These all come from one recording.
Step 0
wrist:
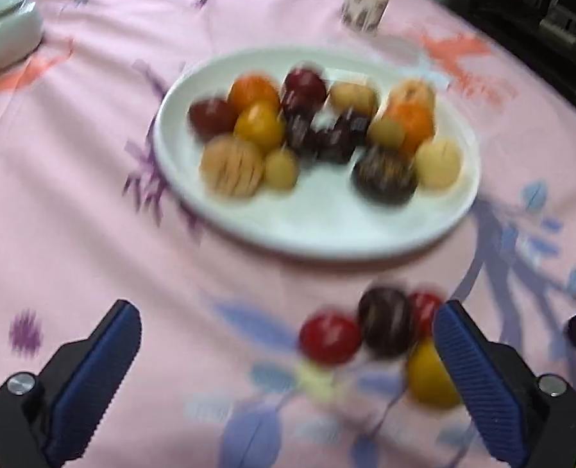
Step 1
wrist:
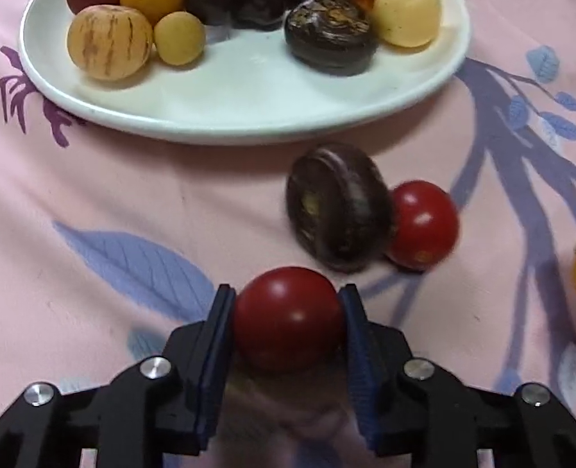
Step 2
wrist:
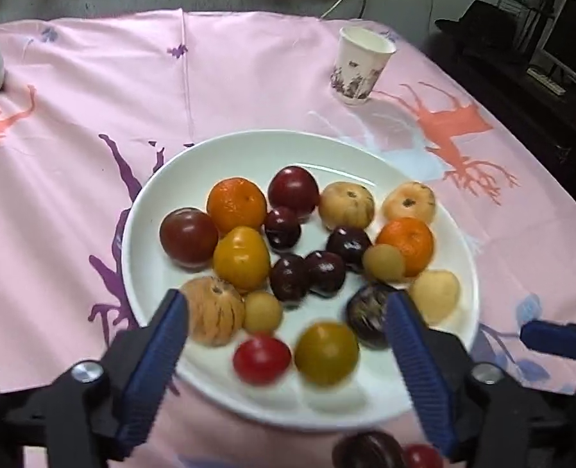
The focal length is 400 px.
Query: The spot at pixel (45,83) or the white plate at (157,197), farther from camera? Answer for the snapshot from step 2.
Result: spot at pixel (45,83)
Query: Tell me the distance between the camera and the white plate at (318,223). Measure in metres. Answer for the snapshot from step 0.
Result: 0.263
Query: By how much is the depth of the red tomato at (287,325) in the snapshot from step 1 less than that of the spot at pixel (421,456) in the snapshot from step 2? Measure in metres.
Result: 0.088
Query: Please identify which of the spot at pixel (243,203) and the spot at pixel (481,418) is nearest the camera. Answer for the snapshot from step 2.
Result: spot at pixel (481,418)
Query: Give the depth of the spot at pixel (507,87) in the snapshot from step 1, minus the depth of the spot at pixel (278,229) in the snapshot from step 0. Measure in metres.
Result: -0.064
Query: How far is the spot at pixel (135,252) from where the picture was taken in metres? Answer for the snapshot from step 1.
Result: 0.136
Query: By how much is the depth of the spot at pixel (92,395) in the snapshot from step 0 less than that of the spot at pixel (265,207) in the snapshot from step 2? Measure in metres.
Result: 0.202
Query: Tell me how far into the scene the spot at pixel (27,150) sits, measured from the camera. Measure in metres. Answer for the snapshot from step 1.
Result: 0.151
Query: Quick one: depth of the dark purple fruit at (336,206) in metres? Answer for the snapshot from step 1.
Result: 0.116
